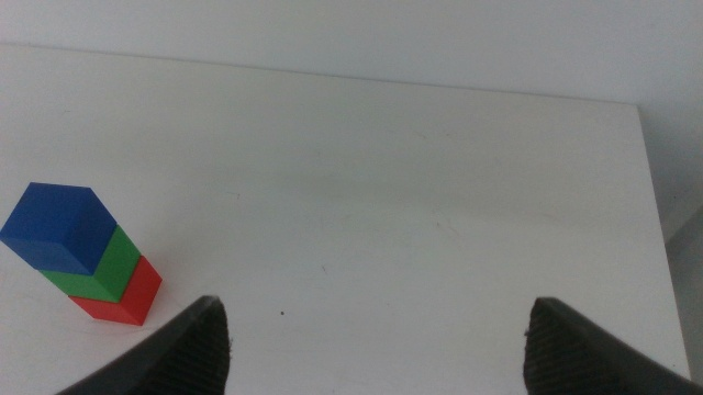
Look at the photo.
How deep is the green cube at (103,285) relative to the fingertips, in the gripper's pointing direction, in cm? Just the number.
25.8
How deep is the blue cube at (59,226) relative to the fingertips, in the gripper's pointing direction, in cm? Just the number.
22.9
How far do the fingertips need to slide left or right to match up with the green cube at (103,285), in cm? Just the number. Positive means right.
-21.1
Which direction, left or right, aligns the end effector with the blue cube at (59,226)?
left
